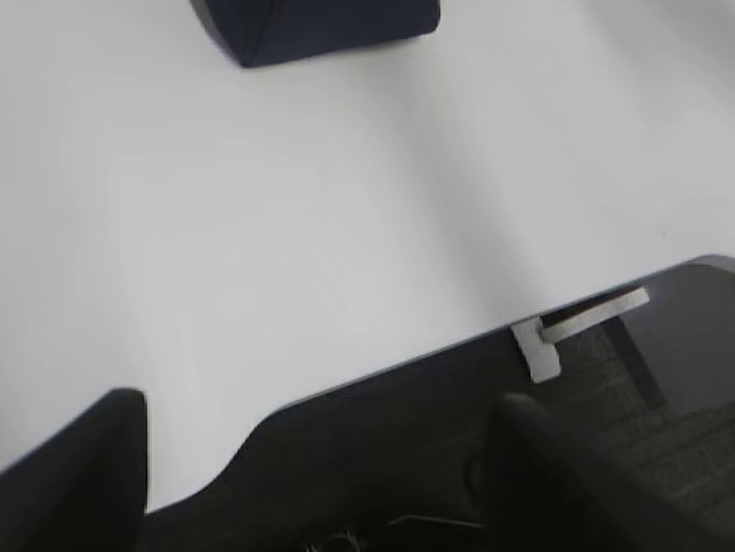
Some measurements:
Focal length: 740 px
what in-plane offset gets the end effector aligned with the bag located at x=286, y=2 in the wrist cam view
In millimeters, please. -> Left 18 mm, then up 68 mm
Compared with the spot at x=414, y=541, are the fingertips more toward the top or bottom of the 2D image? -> Top
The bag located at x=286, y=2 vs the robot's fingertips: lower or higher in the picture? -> Higher
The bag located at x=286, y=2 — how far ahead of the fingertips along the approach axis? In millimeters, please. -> About 324 mm
